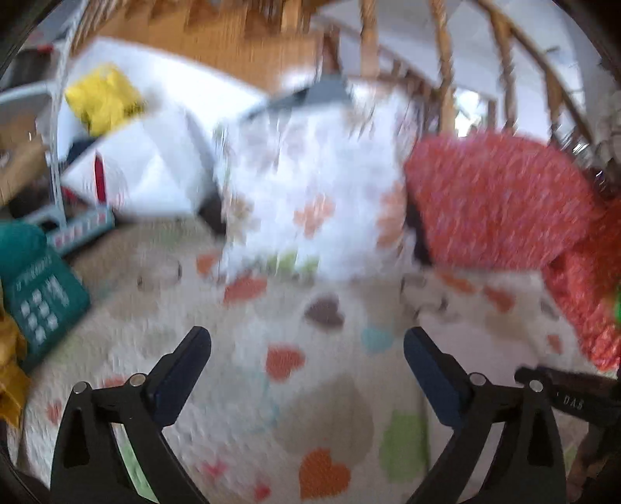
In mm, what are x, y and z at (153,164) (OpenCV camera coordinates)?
(-409, -254, 501)

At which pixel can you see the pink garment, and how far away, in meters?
[477,345], 0.254 meters

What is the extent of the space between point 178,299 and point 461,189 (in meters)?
0.65

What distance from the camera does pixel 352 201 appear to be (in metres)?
0.44

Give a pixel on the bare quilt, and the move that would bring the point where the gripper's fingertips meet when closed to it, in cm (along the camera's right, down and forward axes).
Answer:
(241, 372), offset (-9.0, 11.8, 15.9)

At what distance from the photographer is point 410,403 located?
238mm

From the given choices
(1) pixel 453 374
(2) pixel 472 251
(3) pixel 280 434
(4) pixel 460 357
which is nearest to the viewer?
(1) pixel 453 374

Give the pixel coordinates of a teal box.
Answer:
[39,302]

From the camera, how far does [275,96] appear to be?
557 millimetres

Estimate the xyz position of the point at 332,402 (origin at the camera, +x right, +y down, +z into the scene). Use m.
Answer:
(0.030, 0.174, 0.253)

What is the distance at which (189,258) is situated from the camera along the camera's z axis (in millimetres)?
521

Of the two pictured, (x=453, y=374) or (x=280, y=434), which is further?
(x=280, y=434)

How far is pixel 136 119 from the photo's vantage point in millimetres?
438

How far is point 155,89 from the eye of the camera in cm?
55.7

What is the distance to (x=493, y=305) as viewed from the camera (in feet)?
1.25

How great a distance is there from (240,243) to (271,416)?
0.36 meters

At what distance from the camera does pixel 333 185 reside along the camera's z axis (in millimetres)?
445

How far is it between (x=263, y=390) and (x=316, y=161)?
0.41m

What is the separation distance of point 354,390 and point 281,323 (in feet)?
0.53

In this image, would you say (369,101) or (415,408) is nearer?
(415,408)
